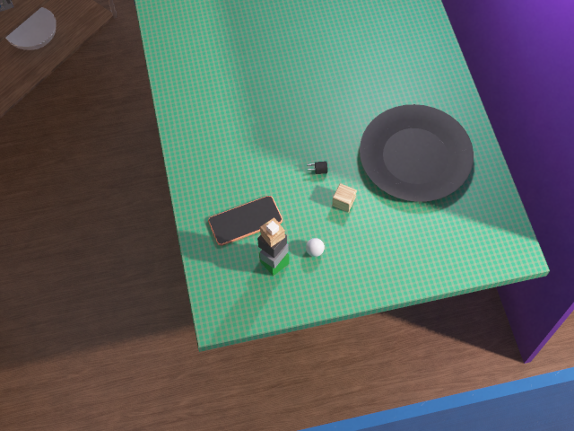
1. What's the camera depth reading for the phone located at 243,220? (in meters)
Approximately 1.84 m.
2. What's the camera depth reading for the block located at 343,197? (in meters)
Approximately 1.83 m.
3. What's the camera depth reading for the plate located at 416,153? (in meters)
Approximately 1.92 m.
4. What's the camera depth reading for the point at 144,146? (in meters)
Approximately 2.79 m.
